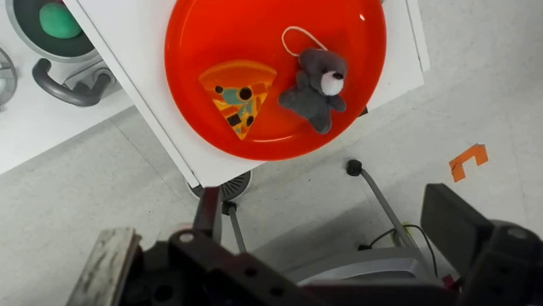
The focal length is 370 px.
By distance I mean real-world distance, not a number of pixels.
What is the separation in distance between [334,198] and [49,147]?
0.998 metres

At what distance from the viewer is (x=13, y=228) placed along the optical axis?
1.295 metres

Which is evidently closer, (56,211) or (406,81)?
(406,81)

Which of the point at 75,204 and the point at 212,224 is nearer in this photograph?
the point at 212,224

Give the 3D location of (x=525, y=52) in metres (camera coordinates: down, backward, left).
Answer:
(-0.332, -1.275, -0.840)

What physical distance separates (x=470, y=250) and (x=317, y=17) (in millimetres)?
236

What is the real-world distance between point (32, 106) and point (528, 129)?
5.226 feet

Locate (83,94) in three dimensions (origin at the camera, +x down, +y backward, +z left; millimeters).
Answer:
(-85, -535, 276)

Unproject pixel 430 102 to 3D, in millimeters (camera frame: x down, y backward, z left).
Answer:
(-171, -1298, -540)

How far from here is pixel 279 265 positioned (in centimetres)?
153.3

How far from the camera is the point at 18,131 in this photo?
0.692 metres

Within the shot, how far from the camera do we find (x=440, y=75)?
1.256 m

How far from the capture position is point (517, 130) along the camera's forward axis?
1423 mm

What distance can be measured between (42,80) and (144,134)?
73.5cm

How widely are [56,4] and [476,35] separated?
3.875ft

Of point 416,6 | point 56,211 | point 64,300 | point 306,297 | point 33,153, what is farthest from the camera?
point 64,300

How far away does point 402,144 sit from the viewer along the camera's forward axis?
136.2 centimetres

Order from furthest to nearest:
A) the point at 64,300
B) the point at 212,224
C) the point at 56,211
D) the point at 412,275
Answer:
the point at 64,300 > the point at 56,211 > the point at 412,275 > the point at 212,224

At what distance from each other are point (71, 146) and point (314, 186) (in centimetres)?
85.4

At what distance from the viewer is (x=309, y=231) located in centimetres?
148.5

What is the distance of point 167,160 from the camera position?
1.296 m

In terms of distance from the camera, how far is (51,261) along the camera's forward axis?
4.553ft

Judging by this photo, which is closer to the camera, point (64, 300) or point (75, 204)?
point (75, 204)
